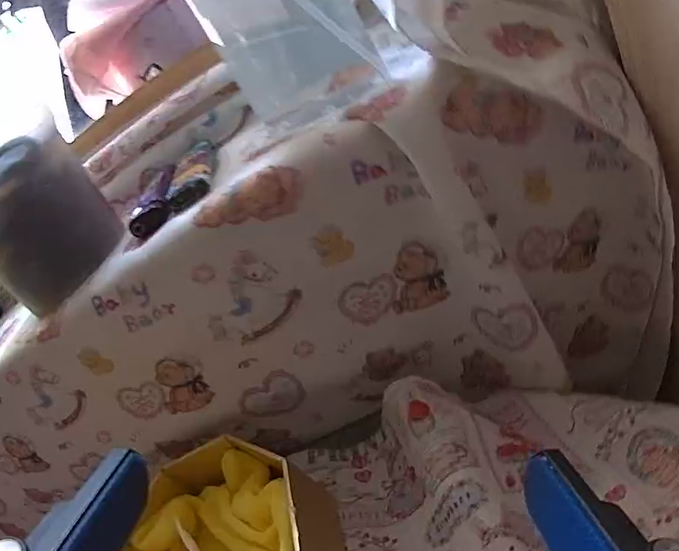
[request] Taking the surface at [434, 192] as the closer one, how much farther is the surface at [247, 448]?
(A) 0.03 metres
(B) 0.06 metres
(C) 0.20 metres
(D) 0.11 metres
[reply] (A)
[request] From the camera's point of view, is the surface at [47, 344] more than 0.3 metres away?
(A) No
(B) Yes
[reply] (A)
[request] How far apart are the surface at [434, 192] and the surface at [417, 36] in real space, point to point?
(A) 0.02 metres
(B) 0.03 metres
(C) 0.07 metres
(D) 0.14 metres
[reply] (C)
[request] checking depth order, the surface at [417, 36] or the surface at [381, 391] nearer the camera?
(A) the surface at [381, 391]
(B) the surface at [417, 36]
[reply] (B)
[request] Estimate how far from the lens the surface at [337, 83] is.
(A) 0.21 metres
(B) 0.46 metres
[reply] (A)
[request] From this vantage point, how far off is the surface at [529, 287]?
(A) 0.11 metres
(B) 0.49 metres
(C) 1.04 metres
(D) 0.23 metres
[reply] (D)
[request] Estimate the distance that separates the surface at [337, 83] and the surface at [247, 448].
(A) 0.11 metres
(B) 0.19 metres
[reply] (B)
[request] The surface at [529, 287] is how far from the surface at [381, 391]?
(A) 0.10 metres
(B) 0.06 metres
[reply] (A)
